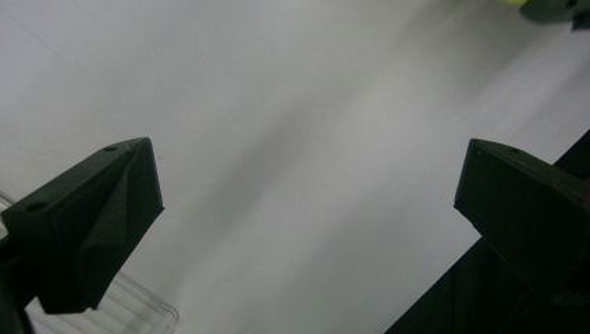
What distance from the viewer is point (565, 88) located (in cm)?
19.8

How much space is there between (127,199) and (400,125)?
165 millimetres

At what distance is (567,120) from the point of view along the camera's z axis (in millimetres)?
202

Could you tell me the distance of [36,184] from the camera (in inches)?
7.09

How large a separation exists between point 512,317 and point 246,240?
0.209 m

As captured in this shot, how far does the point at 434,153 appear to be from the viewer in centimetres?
19.8

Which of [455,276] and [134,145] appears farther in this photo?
[455,276]

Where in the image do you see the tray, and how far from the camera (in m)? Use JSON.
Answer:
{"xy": [141, 311], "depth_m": 0.199}

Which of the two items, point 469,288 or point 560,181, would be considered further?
point 469,288

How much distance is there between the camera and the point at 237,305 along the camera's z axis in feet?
0.671

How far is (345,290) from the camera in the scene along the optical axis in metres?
0.209

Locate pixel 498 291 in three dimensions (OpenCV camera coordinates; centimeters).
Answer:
(15.1, 9.2, 22.1)

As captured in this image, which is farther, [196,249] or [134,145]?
[196,249]

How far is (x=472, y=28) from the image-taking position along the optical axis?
0.613 feet

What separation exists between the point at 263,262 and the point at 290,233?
2.7 cm

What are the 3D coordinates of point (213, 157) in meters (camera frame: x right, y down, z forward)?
(-0.050, -0.006, 0.187)

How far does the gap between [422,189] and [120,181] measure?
182 mm

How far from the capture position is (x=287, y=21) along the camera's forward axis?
0.177m
